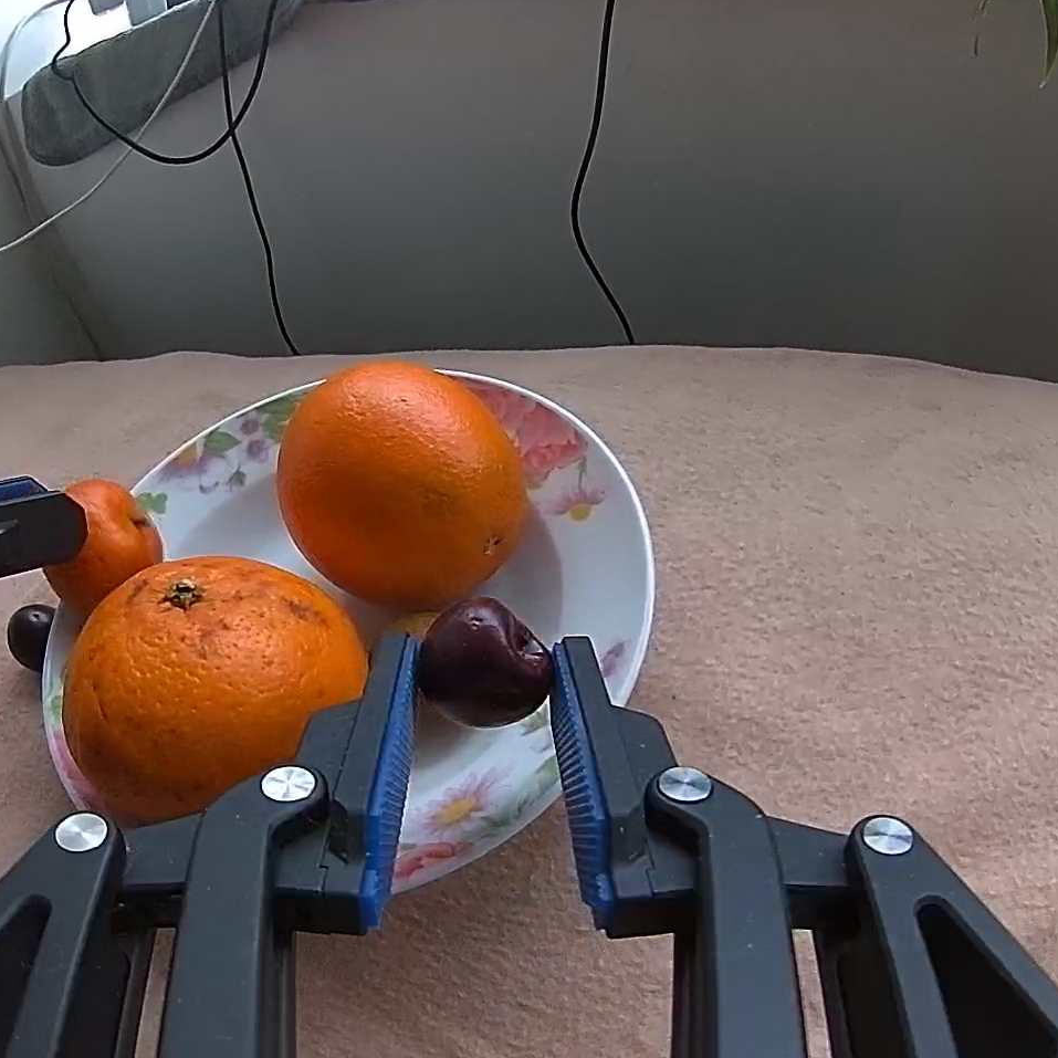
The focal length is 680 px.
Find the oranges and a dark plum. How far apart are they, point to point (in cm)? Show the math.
Oranges: at (213, 681), depth ≈ 11.8 cm
Dark plum: at (486, 661), depth ≈ 11.1 cm
Difference across the image ≈ 5.2 cm
Depth difference = 11.8 - 11.1 = 0.7 cm
Distance = √(difference across the image² + depth difference²) = √(5.2² + 0.7²) = 5.2 cm
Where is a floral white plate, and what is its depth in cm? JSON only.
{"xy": [617, 548], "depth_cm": 17.1}
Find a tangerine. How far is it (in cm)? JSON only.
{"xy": [108, 543], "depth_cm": 17.3}
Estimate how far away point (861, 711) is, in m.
0.150
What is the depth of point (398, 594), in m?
0.171
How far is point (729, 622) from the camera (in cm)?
17.9
